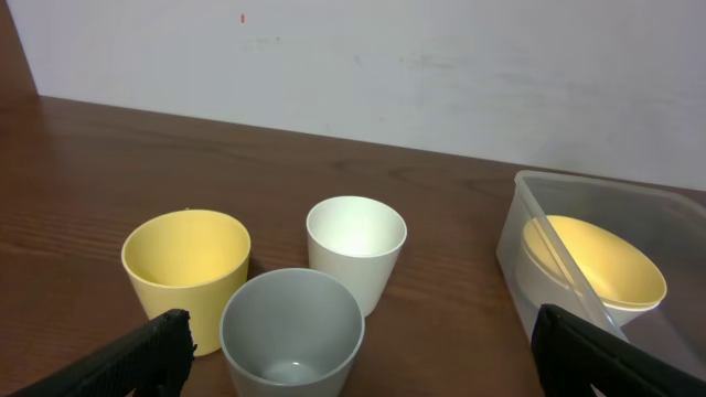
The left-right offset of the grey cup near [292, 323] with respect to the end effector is 4.3 cm left.
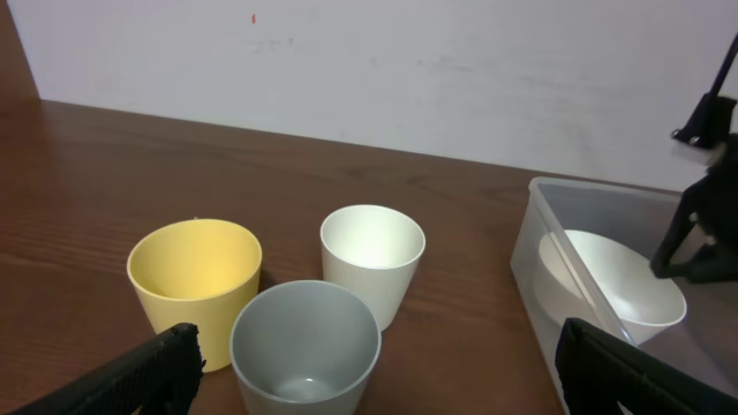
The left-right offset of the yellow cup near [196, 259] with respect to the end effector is 12.7 cm left.
